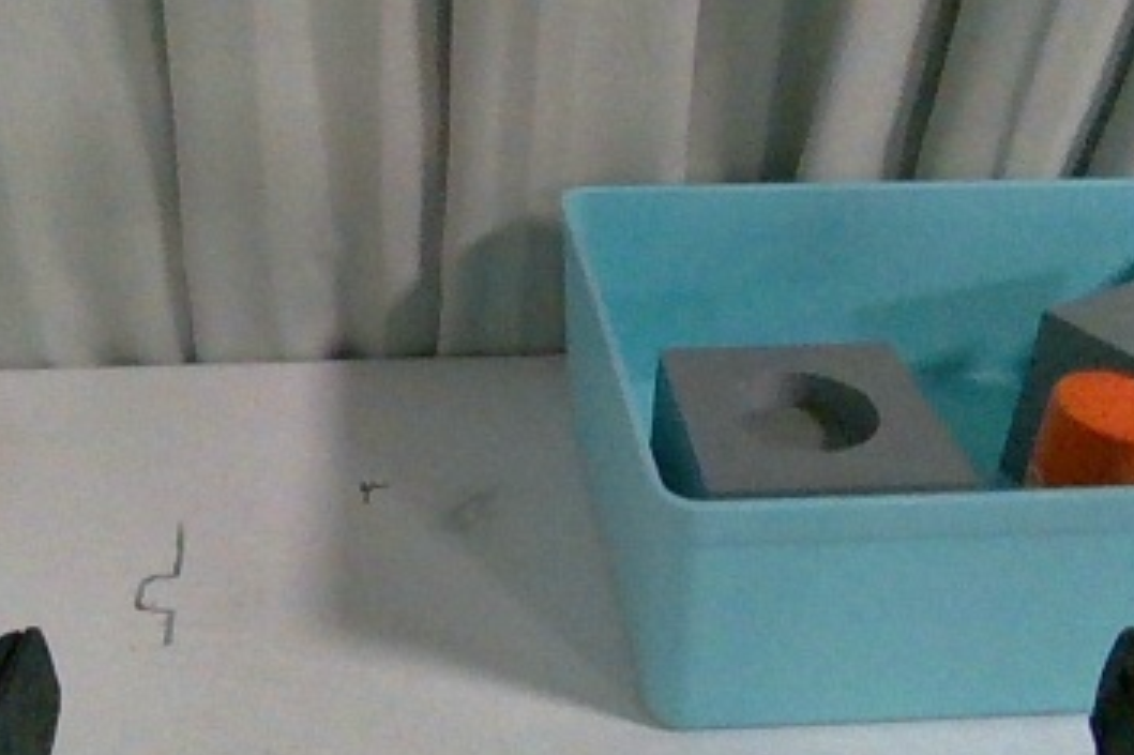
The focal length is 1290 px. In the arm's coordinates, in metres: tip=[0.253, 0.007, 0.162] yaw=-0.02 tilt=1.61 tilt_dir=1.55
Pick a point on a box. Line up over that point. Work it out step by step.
Box: pixel (949, 599)
Going straight down, the gripper lands: below the image
Error right in the image ≈ 0.158 m
Error up in the image ≈ 0.242 m
Image right, in the arm's axes = (cos(yaw), sin(yaw)) = (cos(-0.02), sin(-0.02)) = (1.000, -0.020)
Image up, in the arm's axes = (-sin(yaw), cos(yaw)) = (0.020, 1.000)
Move = error right × image right + error up × image up = 0.158 × (1.000, -0.020) + 0.242 × (0.020, 1.000) = (0.163, 0.239) m
Target = tip + move = (0.253, 0.007) + (0.163, 0.239) = (0.416, 0.246) m
Length of the move = √(0.163² + 0.239²) = 0.289 m
Lined up before the move (within 0.02 m)? 0.289 ≥ 0.02, so no
